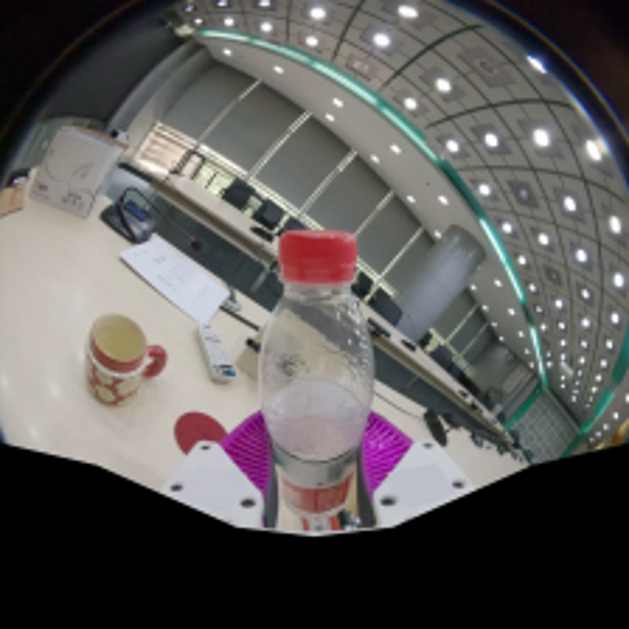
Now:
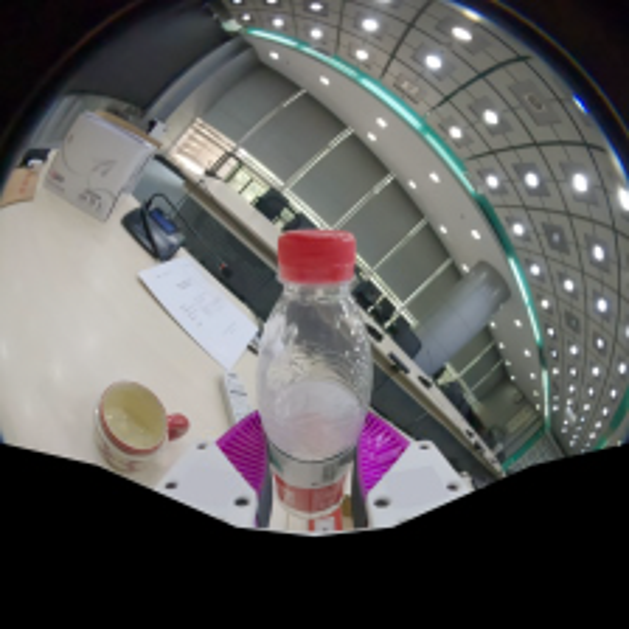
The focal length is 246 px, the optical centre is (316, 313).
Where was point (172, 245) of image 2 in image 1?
[146, 231]
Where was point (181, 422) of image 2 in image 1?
[159, 352]
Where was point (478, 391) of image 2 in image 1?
[468, 355]
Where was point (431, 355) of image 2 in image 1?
[412, 320]
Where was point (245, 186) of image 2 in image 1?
[210, 180]
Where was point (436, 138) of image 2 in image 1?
[393, 111]
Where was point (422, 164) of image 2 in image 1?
[382, 137]
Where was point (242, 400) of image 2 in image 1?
[217, 345]
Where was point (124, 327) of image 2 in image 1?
[110, 294]
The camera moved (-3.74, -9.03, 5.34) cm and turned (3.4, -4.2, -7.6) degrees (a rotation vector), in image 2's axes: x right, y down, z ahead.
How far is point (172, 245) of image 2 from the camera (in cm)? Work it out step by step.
Match in image 1: (146, 231)
Lens distortion: too large to triangulate
Estimated depth ≈ 56.2 cm
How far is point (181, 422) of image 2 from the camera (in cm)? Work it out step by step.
Match in image 1: (159, 352)
Lens distortion: too large to triangulate
Estimated depth ≈ 24.3 cm
